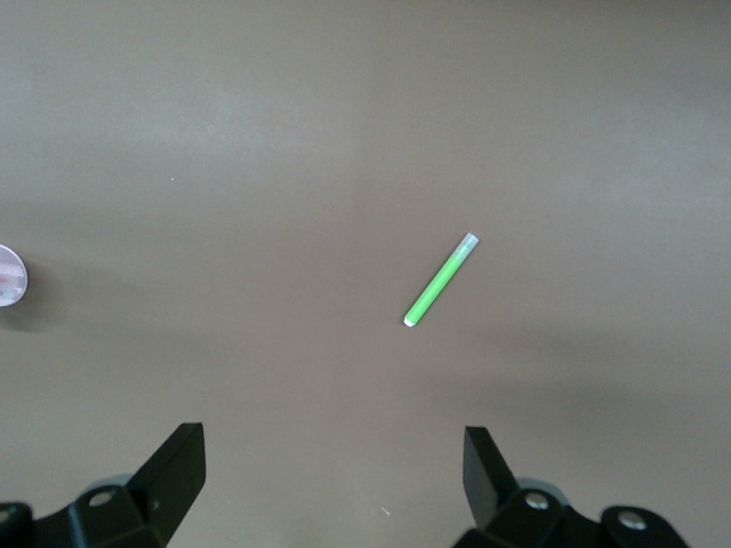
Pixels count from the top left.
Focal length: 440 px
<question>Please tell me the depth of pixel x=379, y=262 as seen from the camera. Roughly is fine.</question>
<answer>approx. 53 centimetres</answer>
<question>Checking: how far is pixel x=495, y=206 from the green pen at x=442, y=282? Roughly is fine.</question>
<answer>approx. 11 centimetres</answer>
